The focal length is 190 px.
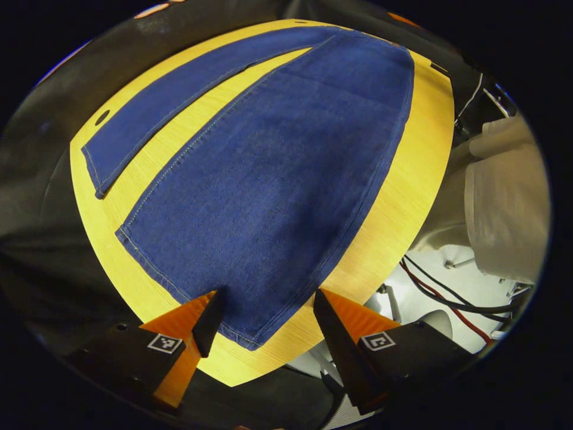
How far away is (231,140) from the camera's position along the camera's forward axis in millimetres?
158

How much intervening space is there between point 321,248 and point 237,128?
0.469 ft

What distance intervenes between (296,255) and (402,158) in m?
0.14

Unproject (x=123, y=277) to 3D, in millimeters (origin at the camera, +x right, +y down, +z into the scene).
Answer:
(-168, 74, 134)

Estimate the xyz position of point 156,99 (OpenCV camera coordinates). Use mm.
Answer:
(-186, -202, 185)

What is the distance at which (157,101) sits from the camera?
0.604 ft

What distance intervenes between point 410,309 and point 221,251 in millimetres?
978

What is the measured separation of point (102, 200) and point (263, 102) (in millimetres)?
237

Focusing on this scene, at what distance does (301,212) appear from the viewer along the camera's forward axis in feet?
0.45

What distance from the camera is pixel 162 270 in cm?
13.3

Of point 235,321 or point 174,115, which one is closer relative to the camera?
point 235,321

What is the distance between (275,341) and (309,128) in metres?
0.21

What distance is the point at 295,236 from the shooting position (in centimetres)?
13.5

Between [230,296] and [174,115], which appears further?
[174,115]

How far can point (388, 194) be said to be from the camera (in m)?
0.14

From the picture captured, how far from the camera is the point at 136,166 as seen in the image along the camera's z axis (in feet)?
0.53

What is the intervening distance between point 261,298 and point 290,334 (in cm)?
4.3

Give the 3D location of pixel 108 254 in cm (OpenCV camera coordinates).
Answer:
(-19.6, 5.0, 13.9)

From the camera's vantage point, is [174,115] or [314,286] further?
[174,115]

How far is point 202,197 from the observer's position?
0.15 meters

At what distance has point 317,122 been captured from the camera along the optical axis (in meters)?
0.16
